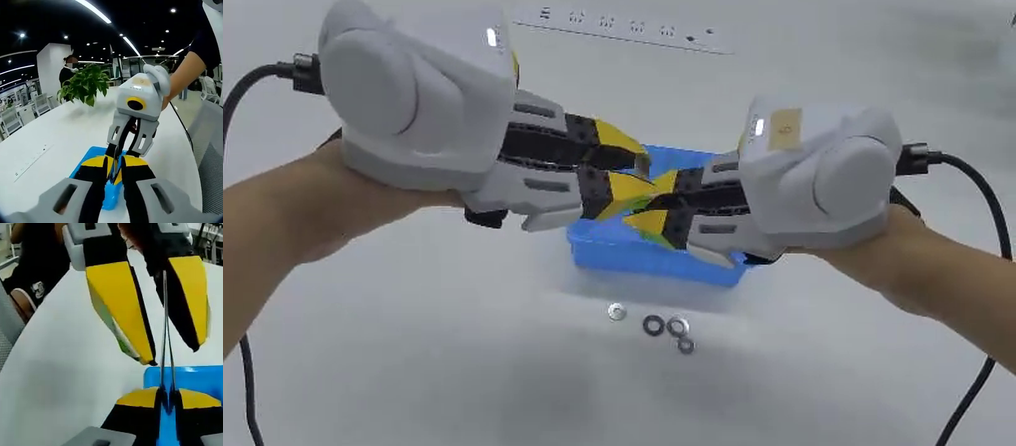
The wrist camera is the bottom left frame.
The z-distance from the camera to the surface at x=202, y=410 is 7.4 cm.
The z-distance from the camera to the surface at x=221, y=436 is 5.0 cm.
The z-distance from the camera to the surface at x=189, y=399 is 8.6 cm.
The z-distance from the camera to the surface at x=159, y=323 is 30.8 cm.
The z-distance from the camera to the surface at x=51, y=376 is 22.6 cm.
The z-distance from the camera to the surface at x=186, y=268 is 8.1 cm.
